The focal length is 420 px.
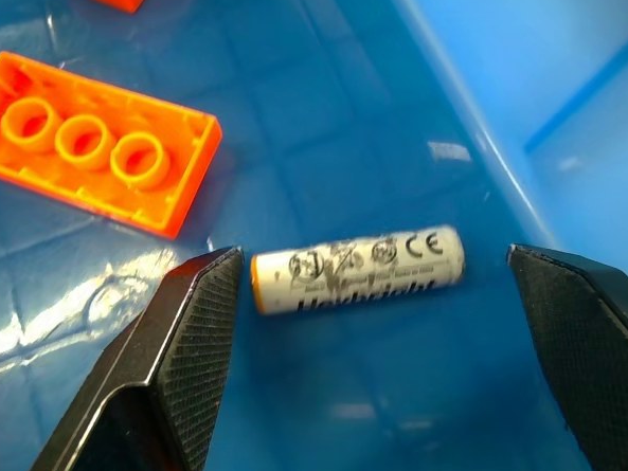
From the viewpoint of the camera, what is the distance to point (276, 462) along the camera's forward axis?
0.313 feet

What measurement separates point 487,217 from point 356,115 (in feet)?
0.158

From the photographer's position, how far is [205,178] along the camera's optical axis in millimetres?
117

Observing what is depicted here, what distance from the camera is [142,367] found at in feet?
0.192

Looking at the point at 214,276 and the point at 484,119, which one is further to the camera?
the point at 484,119

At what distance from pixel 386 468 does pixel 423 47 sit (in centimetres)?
12.2

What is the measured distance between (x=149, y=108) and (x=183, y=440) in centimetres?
8.1

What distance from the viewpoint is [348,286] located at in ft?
0.327

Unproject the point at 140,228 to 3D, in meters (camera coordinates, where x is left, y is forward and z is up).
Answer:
(0.045, 0.109, 0.002)

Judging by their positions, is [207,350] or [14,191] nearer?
[207,350]

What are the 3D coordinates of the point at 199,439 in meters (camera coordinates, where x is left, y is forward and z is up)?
(0.019, 0.070, -0.034)

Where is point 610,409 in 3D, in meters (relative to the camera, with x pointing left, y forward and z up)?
(-0.047, 0.065, -0.027)

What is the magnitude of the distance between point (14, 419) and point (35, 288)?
0.102ft

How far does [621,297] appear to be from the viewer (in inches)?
2.66

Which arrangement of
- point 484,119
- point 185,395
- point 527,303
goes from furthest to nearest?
point 484,119
point 527,303
point 185,395

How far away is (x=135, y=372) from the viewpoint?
0.191ft

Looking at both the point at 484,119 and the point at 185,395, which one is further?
the point at 484,119

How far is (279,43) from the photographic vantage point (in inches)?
5.27

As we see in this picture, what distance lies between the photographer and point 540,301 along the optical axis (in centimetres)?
8.7

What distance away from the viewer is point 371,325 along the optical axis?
106 mm

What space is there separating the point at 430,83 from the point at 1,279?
0.133 m

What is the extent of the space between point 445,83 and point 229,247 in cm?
8.3

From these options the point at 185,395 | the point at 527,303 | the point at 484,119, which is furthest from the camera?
the point at 484,119
